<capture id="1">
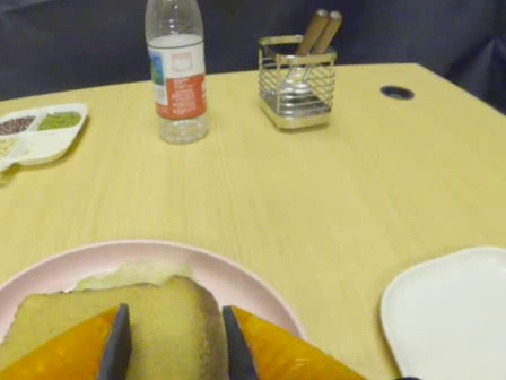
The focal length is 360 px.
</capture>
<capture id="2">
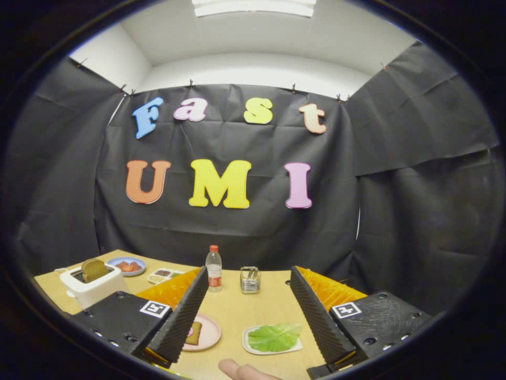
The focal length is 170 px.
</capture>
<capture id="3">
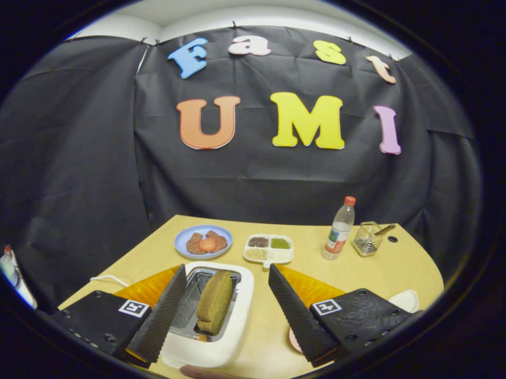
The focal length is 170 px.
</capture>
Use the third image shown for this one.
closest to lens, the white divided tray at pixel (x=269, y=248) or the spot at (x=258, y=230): the white divided tray at pixel (x=269, y=248)
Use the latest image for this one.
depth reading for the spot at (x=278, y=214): 0.841m
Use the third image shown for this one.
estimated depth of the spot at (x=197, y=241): 0.526m
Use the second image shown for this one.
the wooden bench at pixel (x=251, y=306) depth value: 0.459m
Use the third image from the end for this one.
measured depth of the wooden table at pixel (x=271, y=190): 0.345m
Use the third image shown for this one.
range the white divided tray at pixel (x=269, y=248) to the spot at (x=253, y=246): 0.054m
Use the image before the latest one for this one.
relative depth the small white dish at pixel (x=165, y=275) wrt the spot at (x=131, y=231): -0.258m
